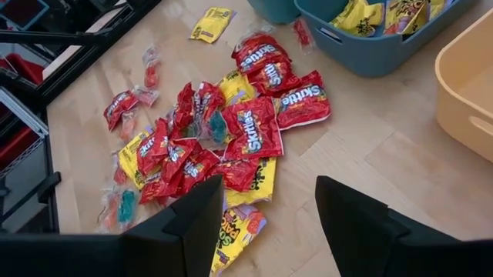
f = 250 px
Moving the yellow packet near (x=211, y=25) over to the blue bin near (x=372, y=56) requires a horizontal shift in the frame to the right.
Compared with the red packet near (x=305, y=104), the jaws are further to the left in the image.
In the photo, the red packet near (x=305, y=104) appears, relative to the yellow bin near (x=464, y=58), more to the left.
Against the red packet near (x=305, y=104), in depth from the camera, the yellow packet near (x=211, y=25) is farther.
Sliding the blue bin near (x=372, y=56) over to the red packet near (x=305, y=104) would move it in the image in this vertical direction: down.
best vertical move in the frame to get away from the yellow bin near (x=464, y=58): down
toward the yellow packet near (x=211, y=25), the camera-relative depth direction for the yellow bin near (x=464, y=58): farther
